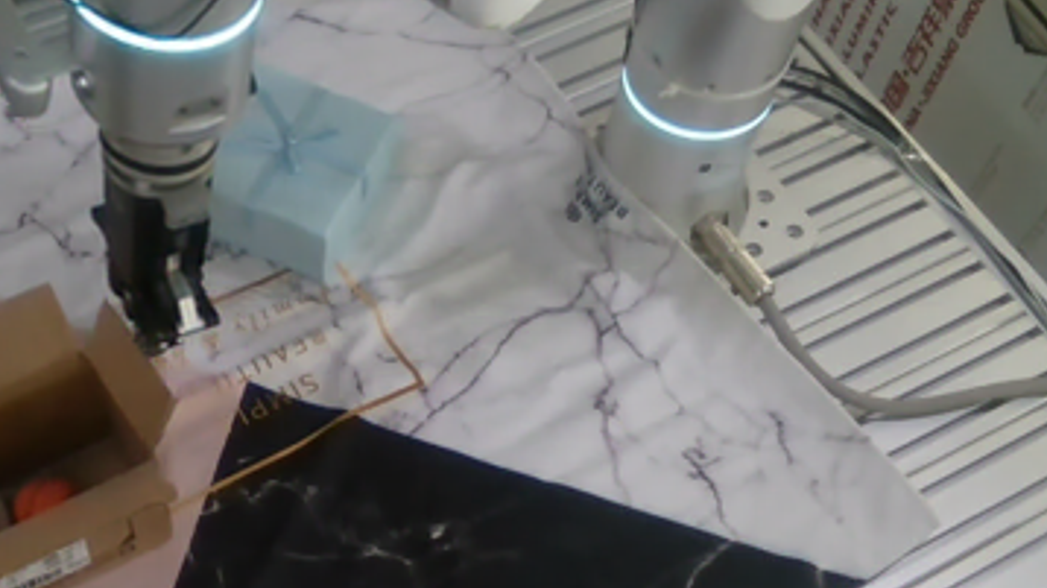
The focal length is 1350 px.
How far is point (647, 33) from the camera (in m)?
1.04
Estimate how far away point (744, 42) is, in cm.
99.2
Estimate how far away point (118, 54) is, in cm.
68.2
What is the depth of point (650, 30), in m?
1.04
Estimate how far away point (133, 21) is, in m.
0.65
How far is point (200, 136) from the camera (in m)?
0.73
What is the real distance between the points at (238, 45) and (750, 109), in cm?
53.0
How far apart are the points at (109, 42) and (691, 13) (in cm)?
50.0
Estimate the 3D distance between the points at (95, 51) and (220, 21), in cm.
6.9
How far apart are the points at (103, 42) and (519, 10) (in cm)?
20.8
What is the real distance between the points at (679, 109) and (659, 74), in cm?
3.3
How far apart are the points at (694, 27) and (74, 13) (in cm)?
50.6
